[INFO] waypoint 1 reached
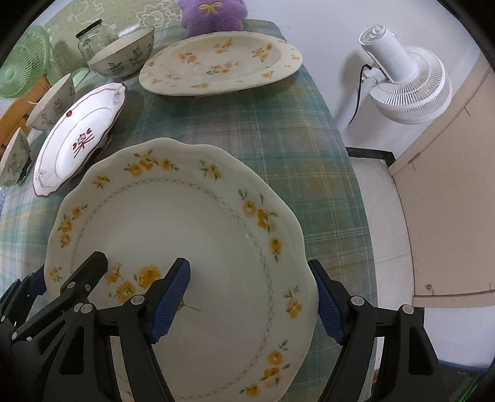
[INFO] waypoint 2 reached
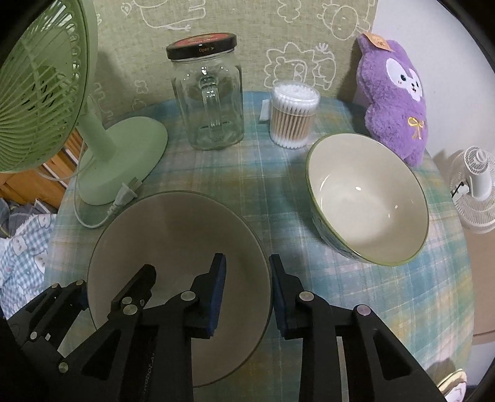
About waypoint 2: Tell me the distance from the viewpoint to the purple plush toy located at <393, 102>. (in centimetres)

~16.9 cm

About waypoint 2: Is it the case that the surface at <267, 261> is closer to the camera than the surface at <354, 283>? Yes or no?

yes

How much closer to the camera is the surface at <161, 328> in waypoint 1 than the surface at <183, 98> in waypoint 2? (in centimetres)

9.3 cm

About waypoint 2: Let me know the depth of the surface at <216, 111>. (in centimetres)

~17.5 cm

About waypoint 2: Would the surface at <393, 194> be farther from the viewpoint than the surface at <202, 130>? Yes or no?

no

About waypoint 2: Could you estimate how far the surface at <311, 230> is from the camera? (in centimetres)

~18.2 cm

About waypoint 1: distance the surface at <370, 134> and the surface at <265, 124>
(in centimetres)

~94.2 cm

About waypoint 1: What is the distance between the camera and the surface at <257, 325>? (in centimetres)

~10.3 cm

